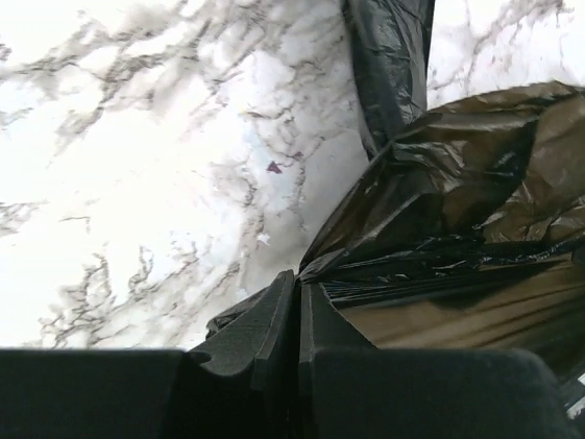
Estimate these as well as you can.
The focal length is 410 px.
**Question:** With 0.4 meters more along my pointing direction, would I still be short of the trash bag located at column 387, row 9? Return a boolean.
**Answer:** false

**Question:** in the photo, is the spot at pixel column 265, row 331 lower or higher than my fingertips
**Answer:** lower

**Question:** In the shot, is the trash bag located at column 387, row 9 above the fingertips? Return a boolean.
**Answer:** true

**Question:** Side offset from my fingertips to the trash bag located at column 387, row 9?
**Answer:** 0.049 meters right

